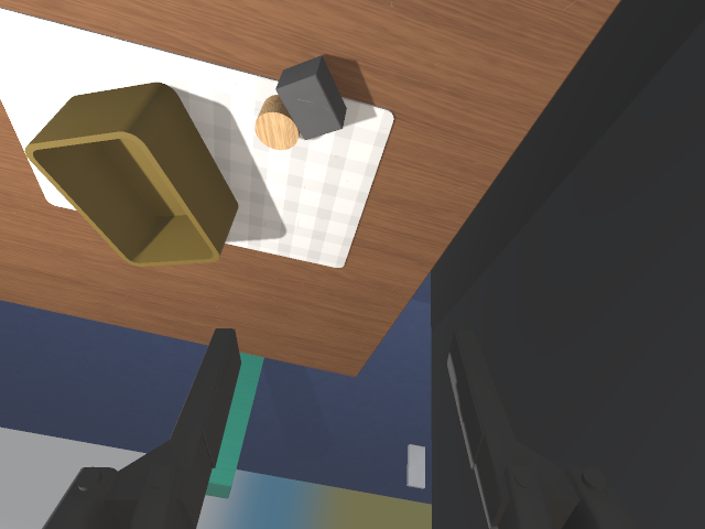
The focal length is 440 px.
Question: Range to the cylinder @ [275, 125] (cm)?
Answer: Approx. 40.0 cm

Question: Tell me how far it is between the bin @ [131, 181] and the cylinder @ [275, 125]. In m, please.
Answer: Approx. 0.218 m

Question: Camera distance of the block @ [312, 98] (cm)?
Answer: Approx. 37.0 cm

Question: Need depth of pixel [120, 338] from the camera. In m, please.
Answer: Approx. 2.355 m

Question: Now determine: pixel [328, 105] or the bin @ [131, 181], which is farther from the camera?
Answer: The bin @ [131, 181]

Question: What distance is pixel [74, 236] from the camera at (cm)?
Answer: Approx. 61.3 cm

